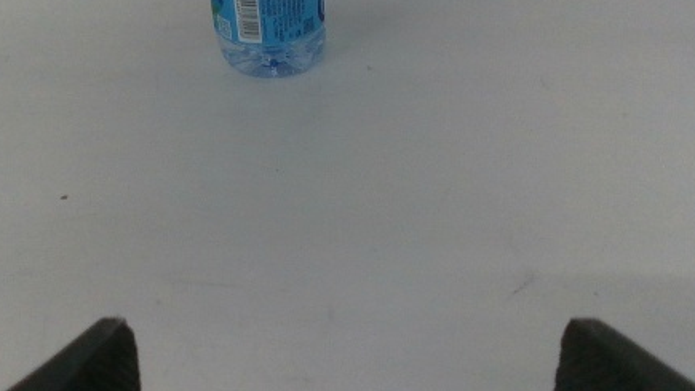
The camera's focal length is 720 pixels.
<question>Along the camera's optical axis, how much farther is point <264, 147> than point <123, 380>? Tell me briefly.</question>
<answer>Point <264, 147> is farther by 10.2in.</answer>
<question>Along the camera's optical axis, how much farther is point <425, 31> than point <277, 130>? Tell me briefly.</question>
<answer>Point <425, 31> is farther by 3.0in.</answer>
<question>Not the pixel distance, the real one: how far is point <235, 10> from point <179, 169>? Tell me briefly.</question>
<answer>It's about 3.8in.</answer>
